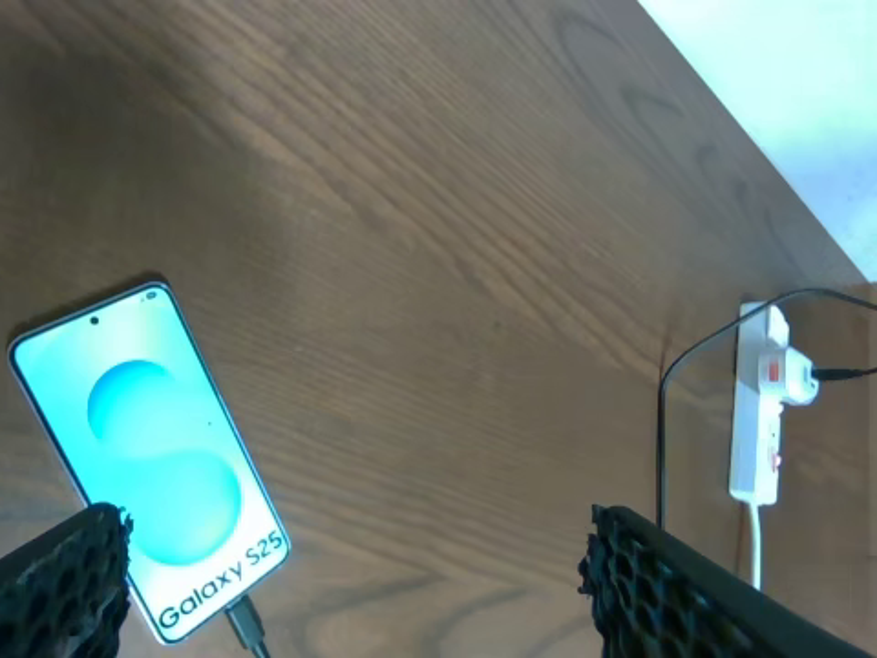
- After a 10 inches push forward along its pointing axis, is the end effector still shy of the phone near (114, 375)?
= No.
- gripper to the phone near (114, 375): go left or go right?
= left
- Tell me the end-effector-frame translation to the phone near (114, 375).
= Left by 3.9 inches; down by 2.1 inches; forward by 5.6 inches.
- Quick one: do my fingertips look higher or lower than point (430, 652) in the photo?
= Higher.
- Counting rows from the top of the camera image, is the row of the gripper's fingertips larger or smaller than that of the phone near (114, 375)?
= Larger.
